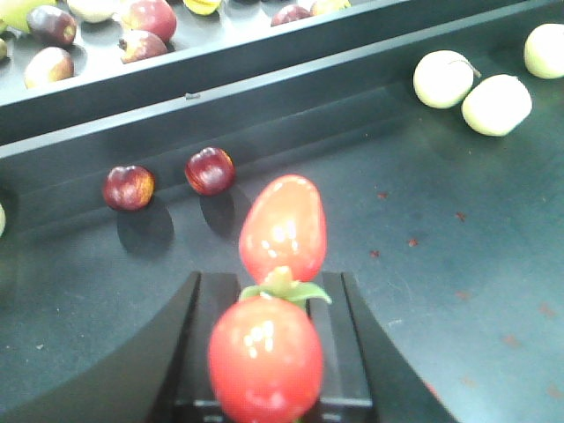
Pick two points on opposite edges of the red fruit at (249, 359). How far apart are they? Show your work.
True span ≈ 2.2 cm
Opposite edges: (208, 359), (322, 359)
Span in pixels = 322 - 208 = 114 px
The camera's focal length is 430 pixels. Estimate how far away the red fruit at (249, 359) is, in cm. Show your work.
Distance = focal length · true span / span in pixels = 430 · 2.2 / 114 = 8.3 cm
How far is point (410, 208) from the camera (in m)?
0.55
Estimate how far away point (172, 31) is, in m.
0.82
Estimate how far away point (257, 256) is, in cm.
12.5
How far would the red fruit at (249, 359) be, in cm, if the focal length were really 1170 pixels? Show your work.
Distance = focal length · true span / span in pixels = 1170 · 2.2 / 114 = 22.6 cm
